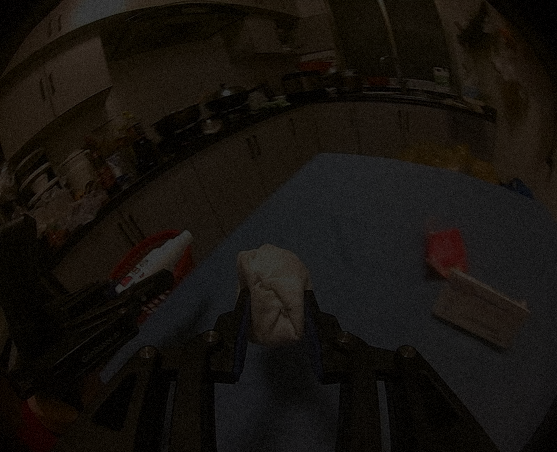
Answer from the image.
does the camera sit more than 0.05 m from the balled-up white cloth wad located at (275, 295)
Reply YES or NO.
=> YES.
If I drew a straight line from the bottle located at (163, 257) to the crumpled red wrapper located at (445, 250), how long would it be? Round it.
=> 0.32 m.
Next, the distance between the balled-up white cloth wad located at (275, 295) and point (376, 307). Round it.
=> 0.14 m.
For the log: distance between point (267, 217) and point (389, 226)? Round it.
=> 0.20 m.
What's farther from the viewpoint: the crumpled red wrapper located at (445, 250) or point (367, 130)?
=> Point (367, 130).
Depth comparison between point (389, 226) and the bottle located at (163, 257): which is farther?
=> Point (389, 226).
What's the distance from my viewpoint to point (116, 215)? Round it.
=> 0.65 m.
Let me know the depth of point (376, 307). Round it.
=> 0.19 m.
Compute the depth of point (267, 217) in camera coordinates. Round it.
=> 0.36 m.
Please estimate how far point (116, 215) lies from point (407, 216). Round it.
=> 0.89 m.
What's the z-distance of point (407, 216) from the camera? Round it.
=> 0.28 m.
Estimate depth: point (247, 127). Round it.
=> 1.03 m.
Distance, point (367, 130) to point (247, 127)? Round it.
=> 0.88 m.
